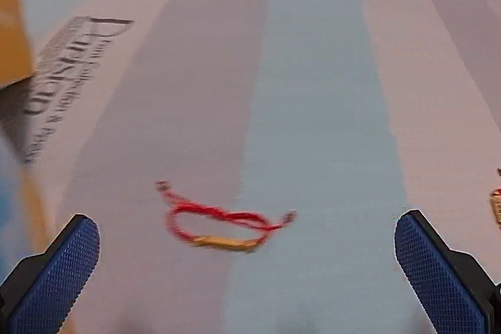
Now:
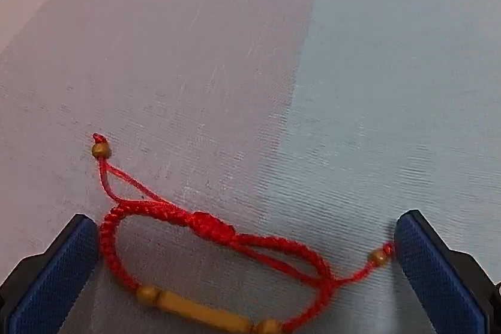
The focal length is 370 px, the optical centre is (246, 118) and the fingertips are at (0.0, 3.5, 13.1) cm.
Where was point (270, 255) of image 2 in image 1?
[241, 221]
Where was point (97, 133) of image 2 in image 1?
[157, 180]
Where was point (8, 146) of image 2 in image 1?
[108, 191]
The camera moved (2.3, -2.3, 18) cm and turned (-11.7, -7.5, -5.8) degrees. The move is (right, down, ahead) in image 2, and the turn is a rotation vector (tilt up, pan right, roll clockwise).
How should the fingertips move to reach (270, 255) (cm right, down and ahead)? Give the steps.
Same point in image 1: (241, 221)
Lens distortion: small
Corrected for the turn = (241, 221) rotated by (11.7, 7.5, 5.8) degrees = (283, 145)
Disparity in y = 145 − 255 = -110 px
Pixels from centre = 145 − 118 = 27 px
Depth = (focal length × move down − pixels from centre × move ahead) / disparity = (370 × (-2.3) − 27 × 18) / (-110) = (-851 − 486) / (-110) = -1337 / (-110) = 12.2 cm
Right of the camera ≈ 0.8 cm
Down from the camera ≈ 4.7 cm
Offset = (right, down, depth) − fingertips = (0.8, 4.7, 12.2) − (0.0, 3.5, 13.1) = (0.8, 1.2, -0.9) cm
Between the fingers? yes
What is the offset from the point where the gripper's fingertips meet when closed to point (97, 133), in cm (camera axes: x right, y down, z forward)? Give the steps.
Same point in image 1: (157, 180)
Lens distortion: small
Corrected for the turn = (157, 180) rotated by (11.7, 7.5, 5.8) degrees = (206, 97)
Disparity in x = 206 − 97 = 109 px
Pixels from centre = 206 − 246 = -40 px
Depth = (focal length × move right − pixels from centre × move ahead) / disparity = (370 × 2.3 − (-40) × 18) / 109 = (851 − (-720)) / 109 = 1571 / 109 = 14.4 cm
Right of the camera ≈ -6.1 cm
Down from the camera ≈ 0.6 cm
Offset = (right, down, depth) − fingertips = (-6.1, 0.6, 14.4) − (0.0, 3.5, 13.1) = (-6.1, -2.9, 1.3) cm
Between the fingers? no
